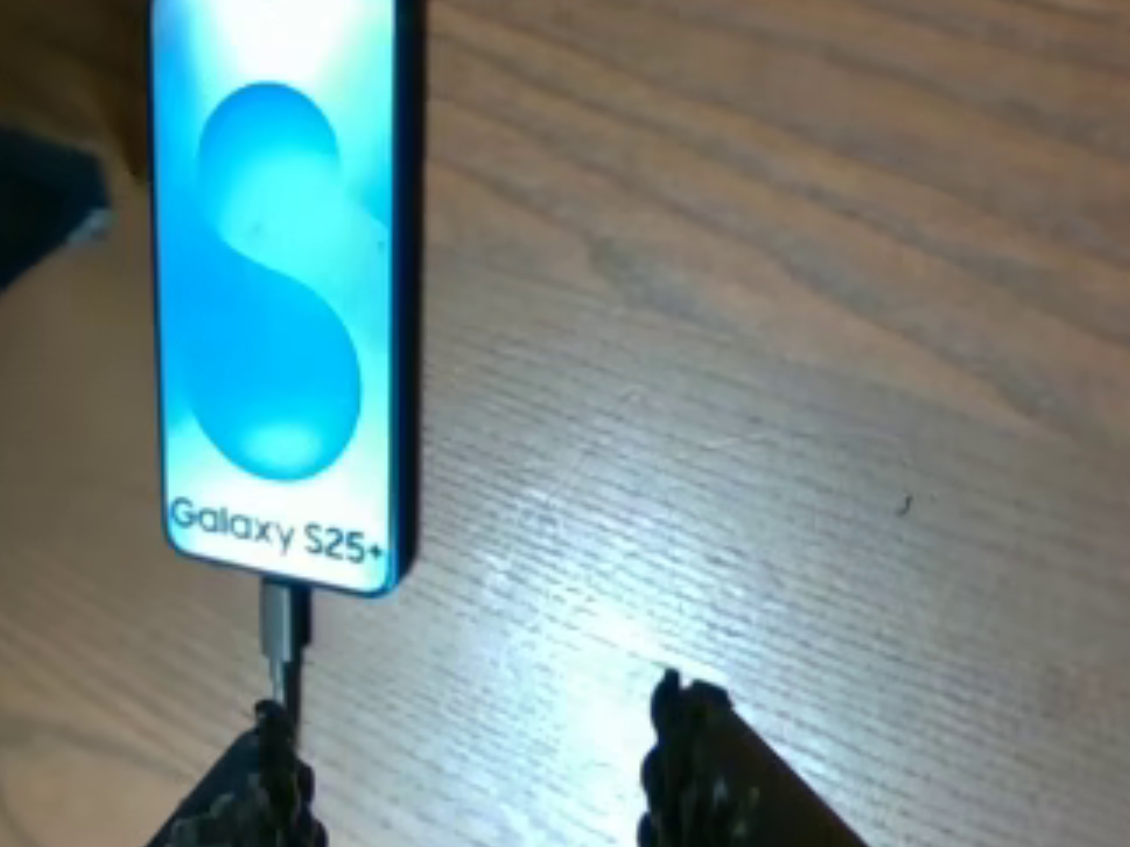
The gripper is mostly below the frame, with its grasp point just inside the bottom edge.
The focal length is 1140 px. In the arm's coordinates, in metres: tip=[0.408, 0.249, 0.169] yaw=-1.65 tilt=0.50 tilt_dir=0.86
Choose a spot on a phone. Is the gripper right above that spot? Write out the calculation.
Phone: at (288, 29)
Spot straight below the gripper: (767, 448)
Offset right in the picture ≈ -0.114 m
Offset up in the picture ≈ 0.095 m
Picture right, in the arm's axes = (cos(yaw), sin(yaw)) = (cos(-1.65), sin(-1.65)) = (-0.079, -0.997)
Picture up, in the arm's axes = (-sin(yaw), cos(yaw)) = (0.997, -0.079)
Move = offset right * picture right + offset up * picture up = -0.114 * (-0.079, -0.997) + 0.095 * (0.997, -0.079) = (0.104, 0.106) m
New position = tip + move = (0.408, 0.249) + (0.104, 0.106) = (0.512, 0.355) m
Distance to move = sqrt(0.104^2 + 0.106^2) = 0.148 m
Lined up (within 0.02 m)? 0.148 >= 0.02, so no
